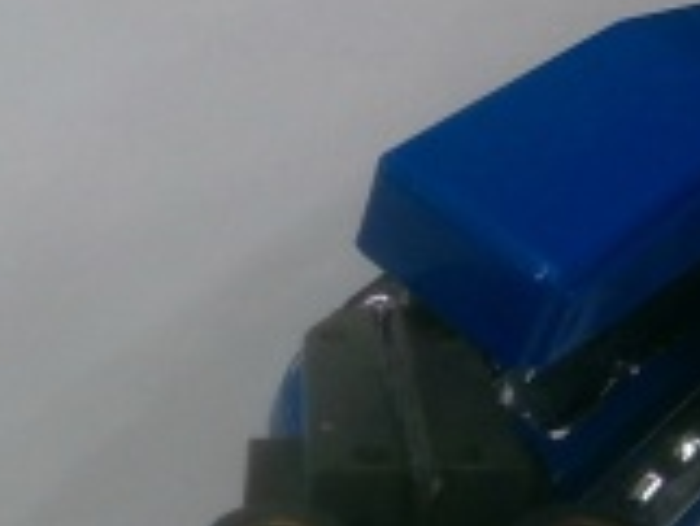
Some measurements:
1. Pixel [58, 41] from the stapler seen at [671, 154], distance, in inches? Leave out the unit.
5.8
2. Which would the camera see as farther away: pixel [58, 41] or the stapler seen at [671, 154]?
pixel [58, 41]
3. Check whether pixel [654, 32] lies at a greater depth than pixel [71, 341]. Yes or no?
no
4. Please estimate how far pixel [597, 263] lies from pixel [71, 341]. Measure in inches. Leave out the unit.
3.7
